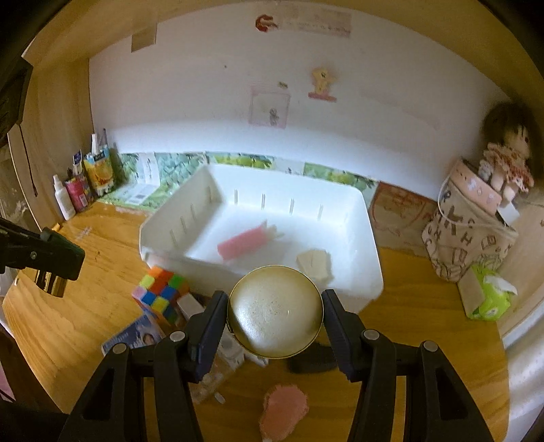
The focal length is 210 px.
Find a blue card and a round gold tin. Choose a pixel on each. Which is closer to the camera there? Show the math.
Blue card: pixel (136, 335), depth ≈ 18.6 cm
Round gold tin: pixel (274, 311), depth ≈ 10.4 cm
Comparison: 10.4 < 18.6
Closer: round gold tin
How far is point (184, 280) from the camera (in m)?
0.232
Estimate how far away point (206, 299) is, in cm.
26.8
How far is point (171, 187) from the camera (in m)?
0.481
